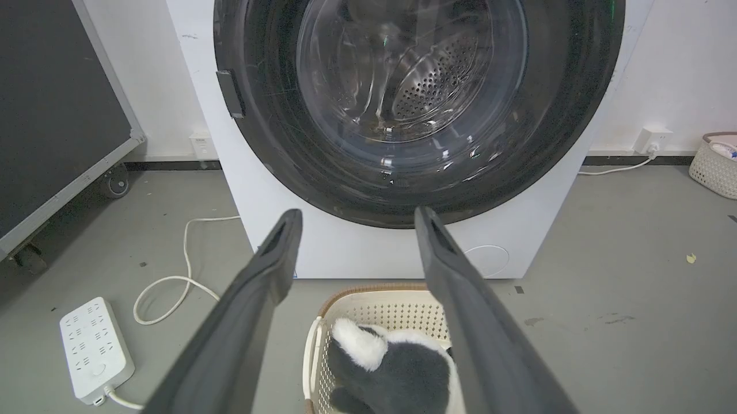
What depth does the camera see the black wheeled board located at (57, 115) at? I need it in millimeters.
About 733 mm.
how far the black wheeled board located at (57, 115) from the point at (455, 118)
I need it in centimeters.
About 104.4 cm.
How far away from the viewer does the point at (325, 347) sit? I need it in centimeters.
About 45.9 cm.
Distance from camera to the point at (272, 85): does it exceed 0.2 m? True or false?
True.
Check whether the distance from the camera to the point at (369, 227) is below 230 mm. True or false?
False.
